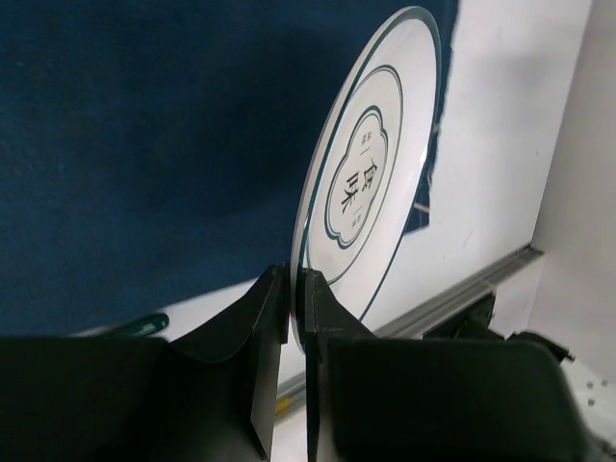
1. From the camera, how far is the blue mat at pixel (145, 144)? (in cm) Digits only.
23.5
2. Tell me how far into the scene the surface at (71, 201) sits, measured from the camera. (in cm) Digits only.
22.1
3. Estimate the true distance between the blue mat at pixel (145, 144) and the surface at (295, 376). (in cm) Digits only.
28.6
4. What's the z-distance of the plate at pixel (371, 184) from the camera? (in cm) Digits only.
21.5
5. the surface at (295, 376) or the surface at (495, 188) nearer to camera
surface at (295, 376)
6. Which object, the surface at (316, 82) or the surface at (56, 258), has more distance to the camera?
surface at (316, 82)
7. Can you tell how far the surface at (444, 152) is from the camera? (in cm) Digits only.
43.1
